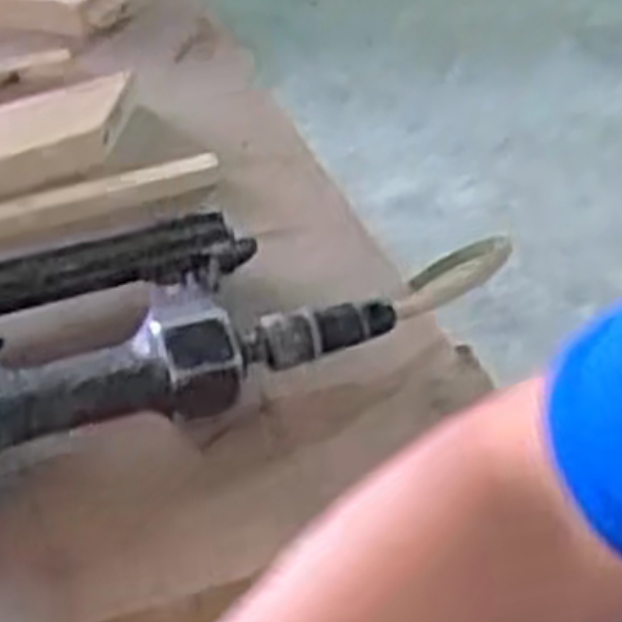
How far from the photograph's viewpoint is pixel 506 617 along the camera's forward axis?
42.1cm

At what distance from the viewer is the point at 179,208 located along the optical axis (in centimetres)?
80.0

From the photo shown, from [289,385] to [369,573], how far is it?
25.6 centimetres

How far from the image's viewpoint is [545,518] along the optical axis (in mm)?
414

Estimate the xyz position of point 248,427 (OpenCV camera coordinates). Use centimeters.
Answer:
(-3.2, 5.8, 66.8)

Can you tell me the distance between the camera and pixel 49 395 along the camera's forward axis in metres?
0.622

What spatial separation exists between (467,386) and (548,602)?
28.0cm

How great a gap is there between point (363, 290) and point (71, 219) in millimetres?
181

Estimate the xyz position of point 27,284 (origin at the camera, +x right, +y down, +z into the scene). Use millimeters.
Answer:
(-153, -14, 698)

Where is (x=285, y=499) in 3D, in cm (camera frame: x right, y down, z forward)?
(-1.3, 9.0, 64.2)

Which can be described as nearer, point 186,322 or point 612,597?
point 612,597

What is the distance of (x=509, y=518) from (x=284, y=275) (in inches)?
13.73

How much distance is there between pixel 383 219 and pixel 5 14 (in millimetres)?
1137

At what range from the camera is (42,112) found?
2.665ft

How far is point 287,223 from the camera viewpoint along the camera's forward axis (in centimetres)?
78.6

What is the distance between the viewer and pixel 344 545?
1.432ft

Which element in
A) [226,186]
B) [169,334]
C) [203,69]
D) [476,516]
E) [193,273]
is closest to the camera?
[476,516]

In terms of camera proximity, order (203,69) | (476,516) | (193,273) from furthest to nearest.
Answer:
(203,69) → (193,273) → (476,516)

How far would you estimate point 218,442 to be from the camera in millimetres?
667

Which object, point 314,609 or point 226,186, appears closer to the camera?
point 314,609

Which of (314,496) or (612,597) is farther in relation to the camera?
(314,496)

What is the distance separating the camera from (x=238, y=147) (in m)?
0.854

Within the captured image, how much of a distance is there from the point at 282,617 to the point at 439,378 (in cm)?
27.6
